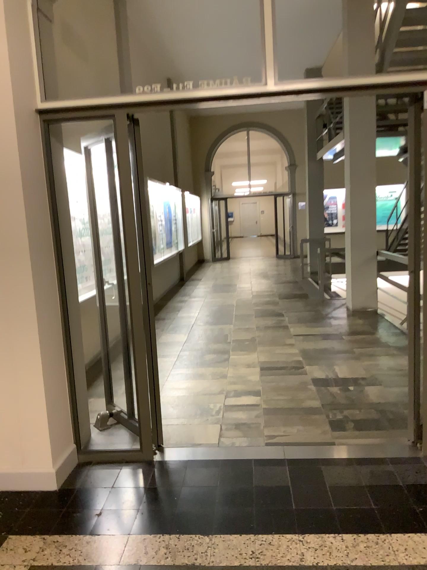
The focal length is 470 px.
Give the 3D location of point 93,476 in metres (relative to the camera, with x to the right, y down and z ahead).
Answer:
(-0.70, 1.16, 2.78)

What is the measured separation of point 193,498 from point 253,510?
1.08ft

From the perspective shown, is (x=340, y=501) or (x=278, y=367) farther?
(x=278, y=367)

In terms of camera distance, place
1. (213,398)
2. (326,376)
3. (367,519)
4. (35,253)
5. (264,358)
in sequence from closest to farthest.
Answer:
1. (367,519)
2. (35,253)
3. (213,398)
4. (326,376)
5. (264,358)

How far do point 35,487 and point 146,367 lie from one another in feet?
3.01

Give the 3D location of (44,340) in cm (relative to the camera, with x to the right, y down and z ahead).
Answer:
(-94, 35, 265)

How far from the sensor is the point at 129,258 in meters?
2.87

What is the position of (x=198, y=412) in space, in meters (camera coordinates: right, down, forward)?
(-0.11, 1.03, 3.65)

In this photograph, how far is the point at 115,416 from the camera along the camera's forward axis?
3.52 meters

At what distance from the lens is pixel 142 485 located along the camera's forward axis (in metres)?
2.65

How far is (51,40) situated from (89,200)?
1.04 meters

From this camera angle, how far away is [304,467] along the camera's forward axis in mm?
2748

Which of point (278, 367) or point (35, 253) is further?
point (278, 367)

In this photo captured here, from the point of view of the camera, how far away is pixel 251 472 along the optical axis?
2.73m

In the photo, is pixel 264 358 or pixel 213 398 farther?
pixel 264 358

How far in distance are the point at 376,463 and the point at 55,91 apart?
2.85 m

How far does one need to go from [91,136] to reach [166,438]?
222 centimetres

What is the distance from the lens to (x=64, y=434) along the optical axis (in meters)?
2.84

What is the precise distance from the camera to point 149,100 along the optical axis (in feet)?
8.65

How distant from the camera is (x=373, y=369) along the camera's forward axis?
4.30m

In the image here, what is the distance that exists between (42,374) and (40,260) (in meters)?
0.63

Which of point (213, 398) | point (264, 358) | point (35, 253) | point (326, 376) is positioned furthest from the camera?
point (264, 358)

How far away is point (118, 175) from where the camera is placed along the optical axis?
8.93 feet
